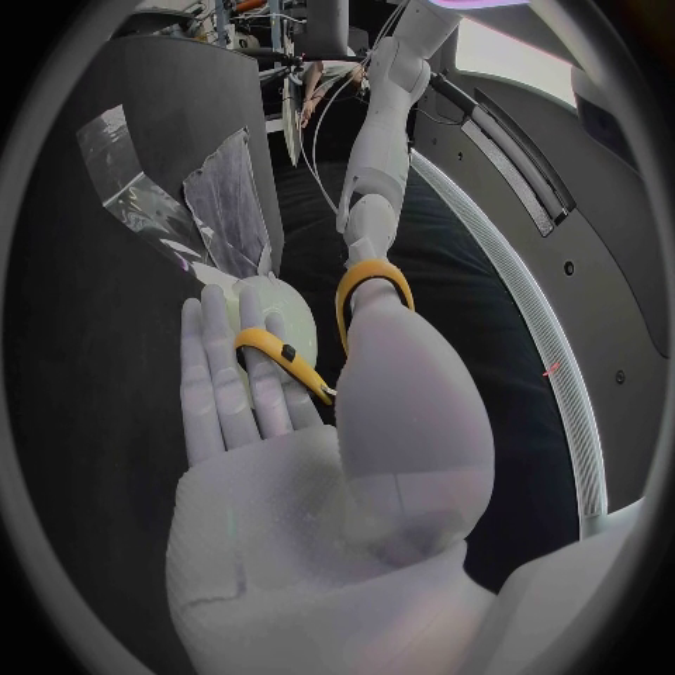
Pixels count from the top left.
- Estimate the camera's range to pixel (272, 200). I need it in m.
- 0.584 meters.
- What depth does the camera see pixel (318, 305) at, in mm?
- 1056 millimeters.
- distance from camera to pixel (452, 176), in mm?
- 1513 millimeters.
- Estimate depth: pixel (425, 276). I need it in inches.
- 47.6 inches.
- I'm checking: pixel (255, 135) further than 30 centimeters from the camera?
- Yes.
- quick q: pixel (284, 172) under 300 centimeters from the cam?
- Yes.
